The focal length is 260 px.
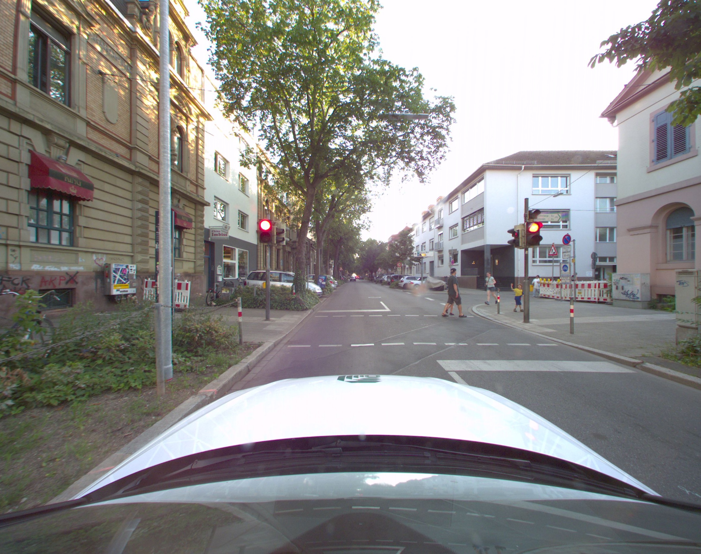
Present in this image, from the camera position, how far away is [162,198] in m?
3.46

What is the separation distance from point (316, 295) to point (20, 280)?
376 inches

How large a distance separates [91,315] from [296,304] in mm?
7160

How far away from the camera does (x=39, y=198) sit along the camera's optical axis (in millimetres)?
7360

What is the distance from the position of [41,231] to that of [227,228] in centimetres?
831

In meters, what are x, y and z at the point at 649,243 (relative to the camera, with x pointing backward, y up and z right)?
(-10.44, 1.26, 11.70)

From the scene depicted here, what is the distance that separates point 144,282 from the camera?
1001 centimetres

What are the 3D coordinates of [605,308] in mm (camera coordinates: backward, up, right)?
(-10497, -1302, 10023)

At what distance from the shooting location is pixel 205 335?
15.1 ft

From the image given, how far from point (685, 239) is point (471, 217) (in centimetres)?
1682

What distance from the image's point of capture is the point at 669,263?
9.92 meters

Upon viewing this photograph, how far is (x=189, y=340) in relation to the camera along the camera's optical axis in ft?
15.4

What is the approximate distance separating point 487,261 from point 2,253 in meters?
25.8

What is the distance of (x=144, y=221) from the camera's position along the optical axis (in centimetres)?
1021

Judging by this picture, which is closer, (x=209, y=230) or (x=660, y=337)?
(x=660, y=337)

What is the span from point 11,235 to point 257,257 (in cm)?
1651

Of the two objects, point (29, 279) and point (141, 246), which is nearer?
point (29, 279)

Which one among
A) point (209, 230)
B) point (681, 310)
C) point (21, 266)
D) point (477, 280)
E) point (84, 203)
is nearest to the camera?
point (681, 310)

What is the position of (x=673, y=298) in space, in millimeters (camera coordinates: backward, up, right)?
(-5223, -458, 6325)

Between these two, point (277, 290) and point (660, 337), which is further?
point (277, 290)

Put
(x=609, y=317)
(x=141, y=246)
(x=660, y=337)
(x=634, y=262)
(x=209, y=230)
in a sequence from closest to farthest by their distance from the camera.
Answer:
(x=660, y=337) → (x=609, y=317) → (x=141, y=246) → (x=634, y=262) → (x=209, y=230)

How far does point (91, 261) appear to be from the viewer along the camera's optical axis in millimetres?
8260

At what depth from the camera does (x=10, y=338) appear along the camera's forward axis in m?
3.03
